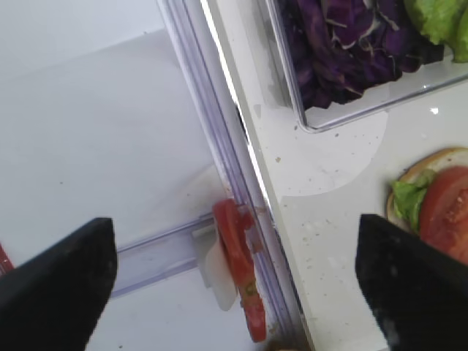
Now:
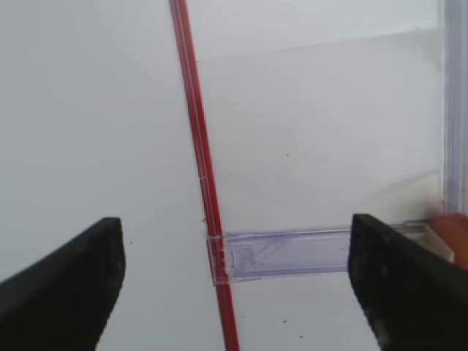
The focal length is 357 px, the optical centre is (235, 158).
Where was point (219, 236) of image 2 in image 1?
hidden
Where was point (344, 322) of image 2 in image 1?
[177, 327]
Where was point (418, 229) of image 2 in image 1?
[210, 221]
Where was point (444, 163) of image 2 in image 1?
[216, 153]
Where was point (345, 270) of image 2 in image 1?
[160, 277]
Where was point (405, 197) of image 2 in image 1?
[192, 193]
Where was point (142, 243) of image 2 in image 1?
out of view
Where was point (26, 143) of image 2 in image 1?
out of view
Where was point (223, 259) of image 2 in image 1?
hidden
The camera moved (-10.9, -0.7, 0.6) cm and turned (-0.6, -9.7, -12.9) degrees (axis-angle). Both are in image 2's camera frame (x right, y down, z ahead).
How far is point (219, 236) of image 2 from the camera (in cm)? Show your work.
Same point in image 1: hidden, so can't triangulate
Depth by eye: about 26.9 cm
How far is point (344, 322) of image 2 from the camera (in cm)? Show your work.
Same point in image 1: (177, 327)
Lens distortion: small
With the camera's turn undone = (177, 327) rotated by (0.6, 9.7, 12.9) degrees = (203, 309)
Disparity in x = 203 - 344 = -141 px
Pixels from centre = 203 - 235 = -32 px
Depth = (focal length * move right - pixels from centre * move ahead) / disparity = (357 * (-10.9) - (-32) * 0.6) / (-141) = (-3891.3 - (-19.2)) / (-141) = -3872.1 / (-141) = 27.5 cm
